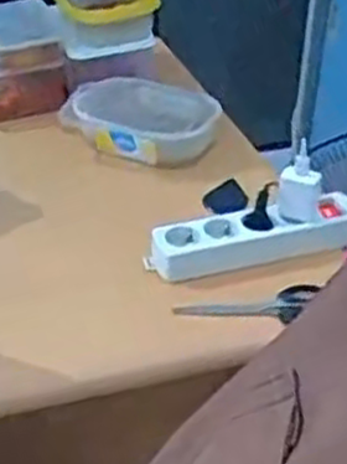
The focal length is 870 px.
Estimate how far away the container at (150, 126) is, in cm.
116.5
